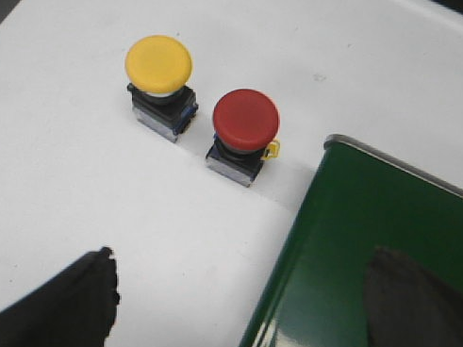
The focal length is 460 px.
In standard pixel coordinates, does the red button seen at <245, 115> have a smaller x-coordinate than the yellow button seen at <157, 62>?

No.

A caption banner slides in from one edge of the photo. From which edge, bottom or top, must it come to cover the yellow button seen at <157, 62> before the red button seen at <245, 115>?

Top.

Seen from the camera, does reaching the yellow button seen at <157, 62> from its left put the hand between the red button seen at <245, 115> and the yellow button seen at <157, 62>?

No.

